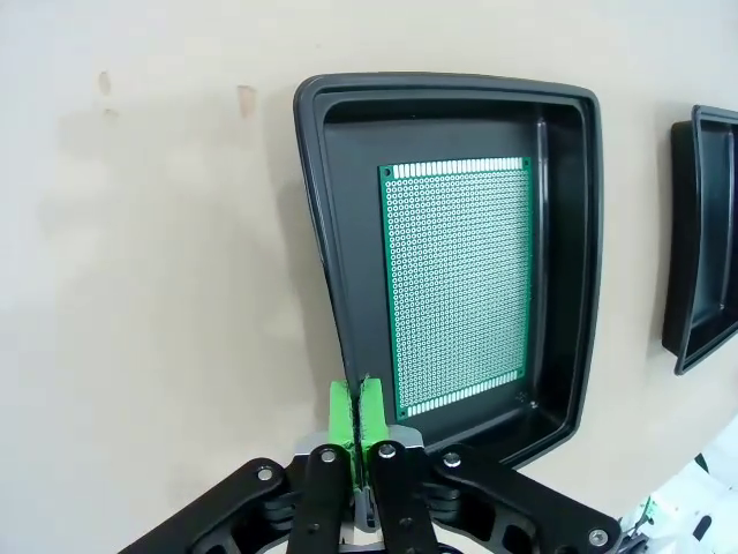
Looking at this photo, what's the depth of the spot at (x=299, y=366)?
0.178 meters
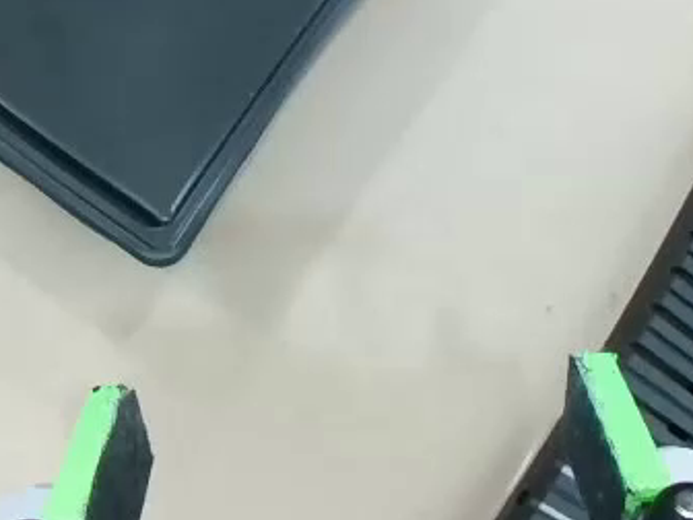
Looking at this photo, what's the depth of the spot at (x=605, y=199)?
0.265 meters
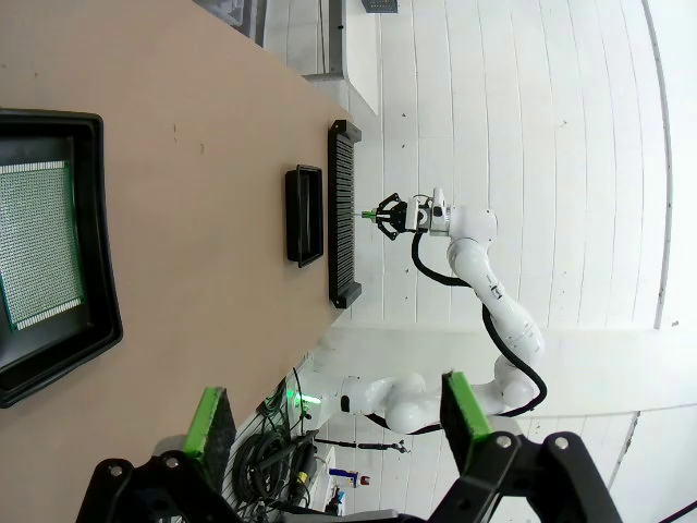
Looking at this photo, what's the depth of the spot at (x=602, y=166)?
1.736 meters
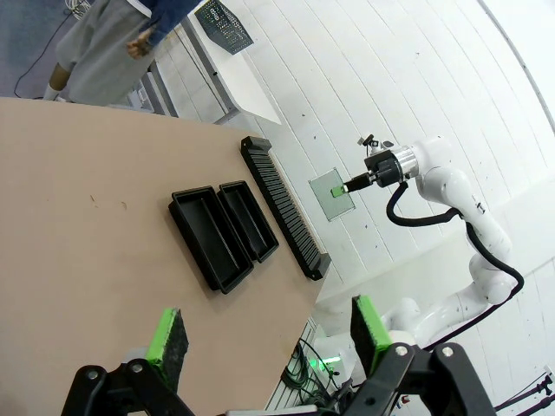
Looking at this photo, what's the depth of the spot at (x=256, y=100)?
1.418 meters
